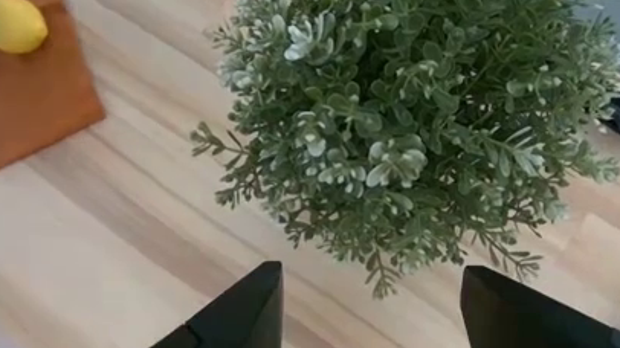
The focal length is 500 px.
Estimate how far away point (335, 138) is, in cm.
18.1
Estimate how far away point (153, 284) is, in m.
0.371
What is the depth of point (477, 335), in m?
0.100
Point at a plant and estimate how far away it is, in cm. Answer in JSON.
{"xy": [422, 83], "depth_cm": 17.1}
